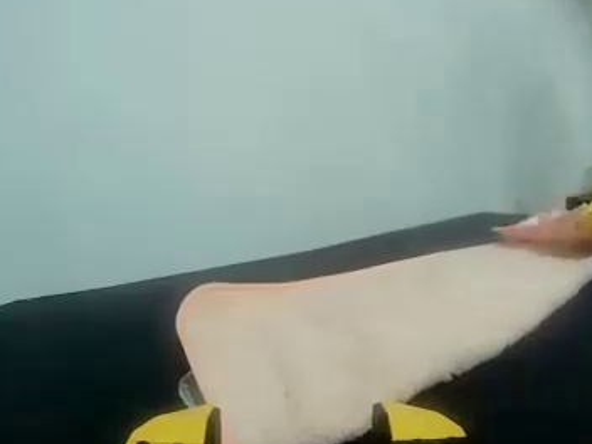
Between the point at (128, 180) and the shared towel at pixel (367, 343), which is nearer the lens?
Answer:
The shared towel at pixel (367, 343).
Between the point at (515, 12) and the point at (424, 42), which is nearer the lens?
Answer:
The point at (424, 42).
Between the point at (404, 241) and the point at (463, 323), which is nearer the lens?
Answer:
The point at (463, 323).
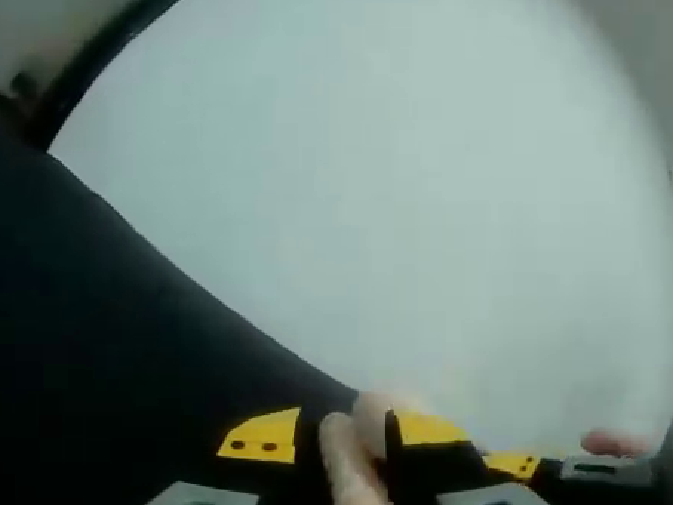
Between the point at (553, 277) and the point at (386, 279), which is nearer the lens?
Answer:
The point at (386, 279).
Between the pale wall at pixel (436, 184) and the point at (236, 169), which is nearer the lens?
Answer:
The point at (236, 169).
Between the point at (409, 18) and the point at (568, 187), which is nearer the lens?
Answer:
The point at (409, 18).
